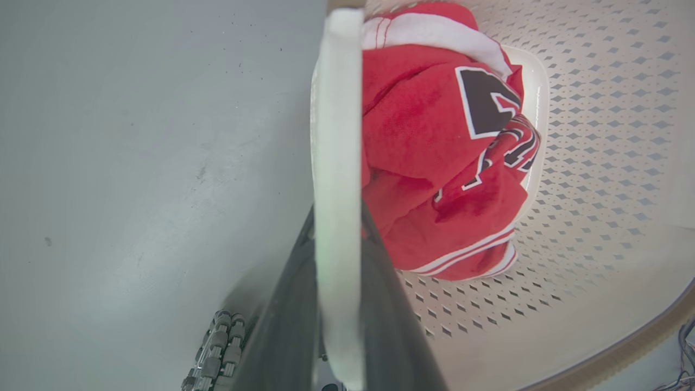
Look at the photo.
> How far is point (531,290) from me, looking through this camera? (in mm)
250 mm
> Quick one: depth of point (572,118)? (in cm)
28.2 cm
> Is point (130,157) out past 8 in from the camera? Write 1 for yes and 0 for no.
1
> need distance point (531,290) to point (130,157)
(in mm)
520 mm
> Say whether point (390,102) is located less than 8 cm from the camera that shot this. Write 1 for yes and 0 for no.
0
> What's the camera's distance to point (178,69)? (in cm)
37.5 cm
